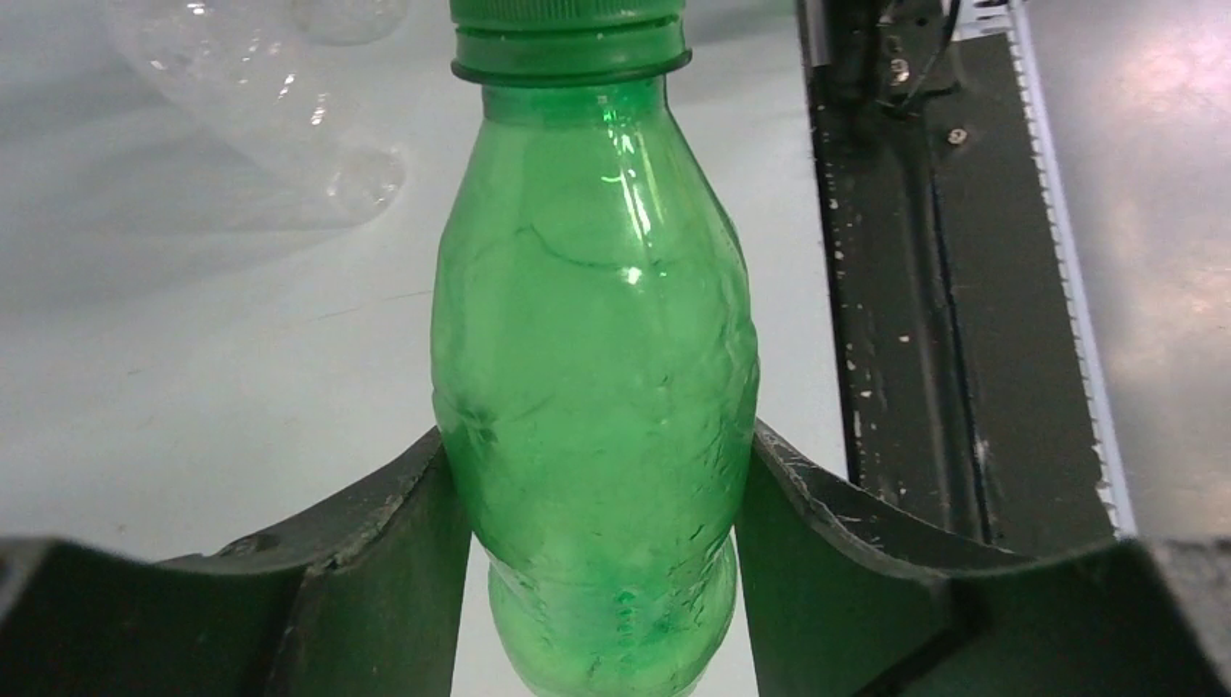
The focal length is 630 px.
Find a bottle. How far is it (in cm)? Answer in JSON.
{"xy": [595, 371], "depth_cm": 8.9}
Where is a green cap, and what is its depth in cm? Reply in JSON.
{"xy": [532, 42], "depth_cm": 7.6}
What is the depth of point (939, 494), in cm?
32.7
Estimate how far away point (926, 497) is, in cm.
32.8
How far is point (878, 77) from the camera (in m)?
0.385
